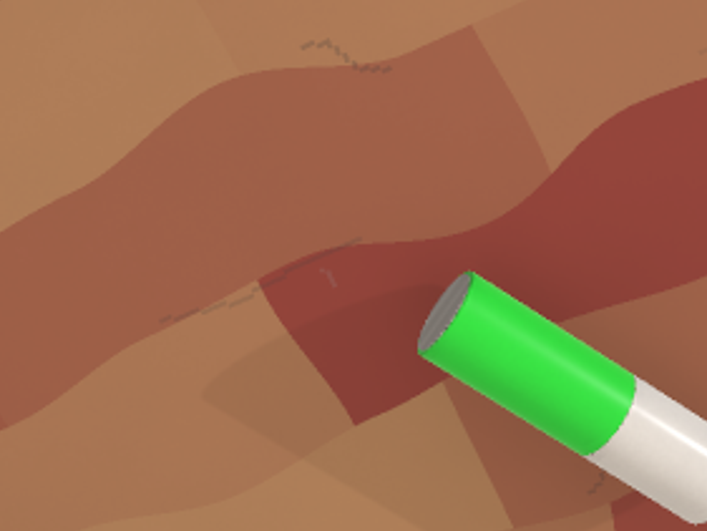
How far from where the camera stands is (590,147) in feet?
0.581

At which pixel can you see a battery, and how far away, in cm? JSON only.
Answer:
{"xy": [582, 398], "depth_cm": 17.3}

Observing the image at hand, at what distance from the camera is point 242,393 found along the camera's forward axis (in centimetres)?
18.7

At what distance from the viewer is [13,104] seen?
0.573 ft

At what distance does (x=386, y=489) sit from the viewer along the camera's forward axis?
7.55 inches

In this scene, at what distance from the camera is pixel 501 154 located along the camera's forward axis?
0.582ft

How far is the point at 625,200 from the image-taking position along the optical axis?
0.589ft
